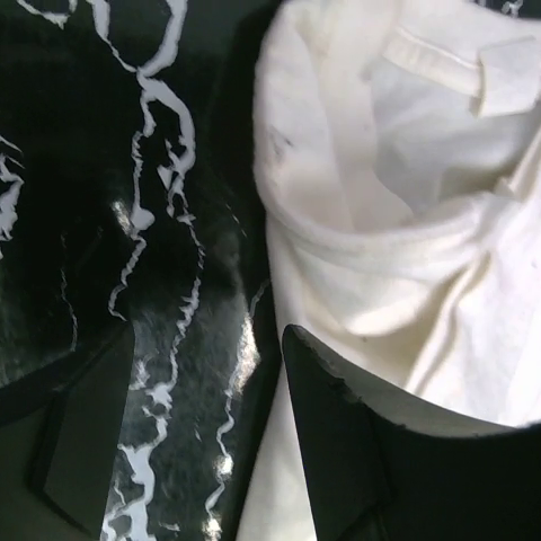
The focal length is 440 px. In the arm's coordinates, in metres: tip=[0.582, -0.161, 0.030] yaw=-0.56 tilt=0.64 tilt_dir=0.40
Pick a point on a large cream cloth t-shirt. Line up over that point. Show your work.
Large cream cloth t-shirt: pixel (413, 118)
Spot straight below the gripper: (194, 316)
Gap right in the picture ≈ 0.085 m
Gap up in the picture ≈ 0.069 m
Picture right, in the arm's axes = (cos(yaw), sin(yaw)) = (cos(-0.56), sin(-0.56)) = (0.847, -0.531)
Picture up, in the arm's axes = (-sin(yaw), cos(yaw)) = (0.531, 0.847)
Move = gap right × picture right + gap up × picture up = 0.085 × (0.847, -0.531) + 0.069 × (0.531, 0.847) = (0.109, 0.013) m
New position = tip + move = (0.582, -0.161) + (0.109, 0.013) = (0.691, -0.148) m
Distance to move = √(0.109² + 0.013²) = 0.110 m
Lined up to begin with (within 0.02 m)? 0.110 ≥ 0.02, so no
